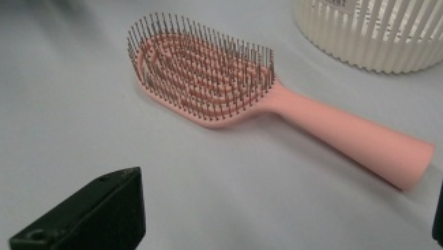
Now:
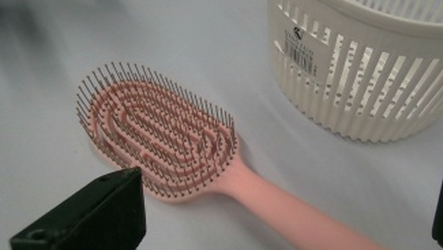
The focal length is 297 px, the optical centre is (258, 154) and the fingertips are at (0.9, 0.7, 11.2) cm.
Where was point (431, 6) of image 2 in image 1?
out of view
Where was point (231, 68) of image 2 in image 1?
[258, 25]
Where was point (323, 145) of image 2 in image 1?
[351, 79]
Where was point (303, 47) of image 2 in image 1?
out of view
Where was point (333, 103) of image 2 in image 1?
[361, 29]
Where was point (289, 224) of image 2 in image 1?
[332, 128]
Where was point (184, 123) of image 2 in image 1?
[223, 64]
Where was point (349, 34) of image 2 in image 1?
out of view
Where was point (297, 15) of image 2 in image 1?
out of view
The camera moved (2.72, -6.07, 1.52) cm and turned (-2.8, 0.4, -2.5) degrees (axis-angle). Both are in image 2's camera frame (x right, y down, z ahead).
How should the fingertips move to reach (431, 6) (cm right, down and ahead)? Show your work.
Same point in image 1: out of view, so can't triangulate
Estimated depth ≈ 20.6 cm
Right of the camera ≈ 12.1 cm
Down from the camera ≈ -10.4 cm
Offset = (right, down, depth) − fingertips = (12.1, -10.4, 20.6) − (0.9, 0.7, 11.2) = (11.2, -11.1, 9.4) cm
Would the fingertips close on that exact spot? no
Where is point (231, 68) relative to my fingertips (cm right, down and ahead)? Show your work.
Same point in image 1: (258, 25)
Lens distortion: small
Corrected for the turn = (258, 25) rotated by (2.8, -0.4, 2.5) degrees = (262, 7)
Disparity in y = 7 − 68 = -61 px
Pixels from centre = 7 − 154 = -147 px
Depth = (focal length × move down − pixels from centre × move ahead) / disparity = (297 × (-6.07) − (-147) × 1.52) / (-61) = (-1802.79 − (-223.44)) / (-61) = -1579.35 / (-61) = 25.9 cm
Right of the camera = (x − centre x) × depth / focal length = (231 − 258) × 25.9 / 297 = -2.4 cm
Down from the camera = (y − centre y) × depth / focal length = (68 − 154) × 25.9 / 297 = -7.5 cm
Offset = (right, down, depth) − fingertips = (-2.4, -7.5, 25.9) − (0.9, 0.7, 11.2) = (-3.3, -8.2, 14.7) cm
Would the fingertips close on that exact spot? no
